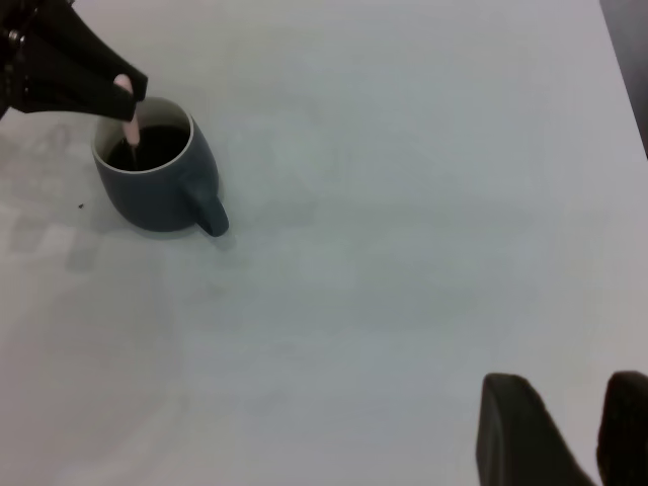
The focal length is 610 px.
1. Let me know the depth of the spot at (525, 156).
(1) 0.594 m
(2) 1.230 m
(1) 0.594 m
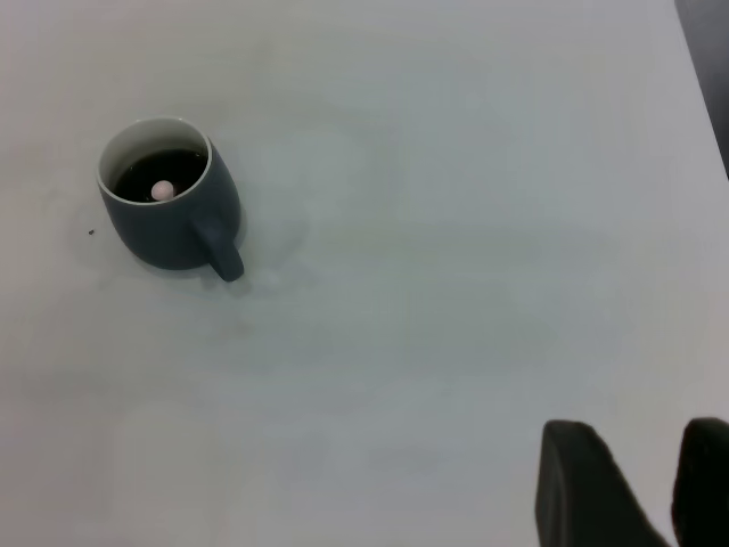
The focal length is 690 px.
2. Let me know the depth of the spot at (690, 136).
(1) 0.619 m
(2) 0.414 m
(1) 0.619 m
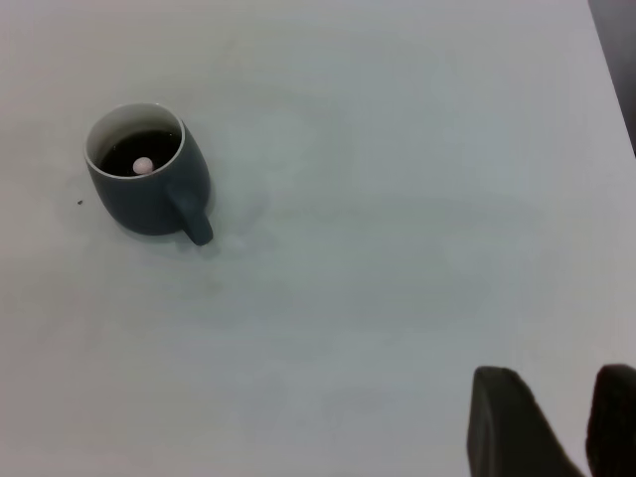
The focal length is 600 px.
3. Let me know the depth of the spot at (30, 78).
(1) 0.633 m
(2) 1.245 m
(1) 0.633 m
